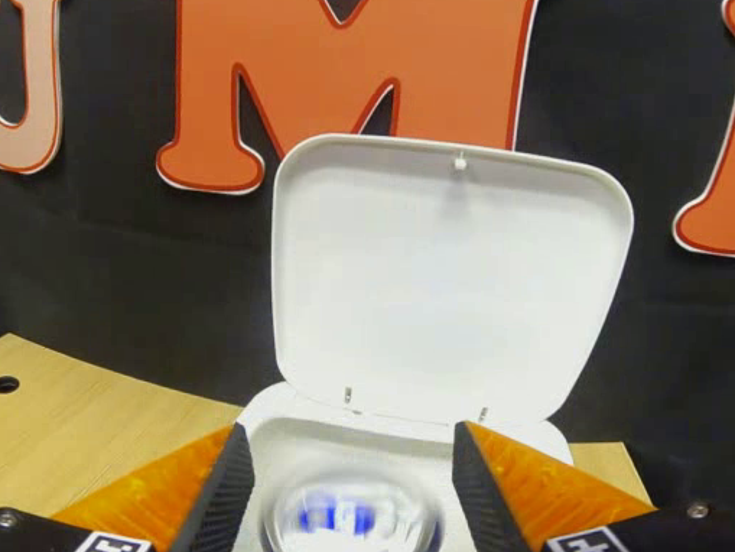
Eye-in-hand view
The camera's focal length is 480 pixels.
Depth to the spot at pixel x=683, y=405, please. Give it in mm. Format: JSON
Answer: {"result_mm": 515}
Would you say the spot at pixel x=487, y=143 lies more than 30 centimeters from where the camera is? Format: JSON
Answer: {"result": true}
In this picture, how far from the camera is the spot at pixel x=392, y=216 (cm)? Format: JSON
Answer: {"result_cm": 25.7}
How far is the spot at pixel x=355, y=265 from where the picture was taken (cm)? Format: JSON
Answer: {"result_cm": 28.1}
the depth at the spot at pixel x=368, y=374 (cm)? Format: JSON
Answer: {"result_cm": 32.0}
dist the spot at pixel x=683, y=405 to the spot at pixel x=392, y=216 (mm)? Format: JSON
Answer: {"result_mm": 561}
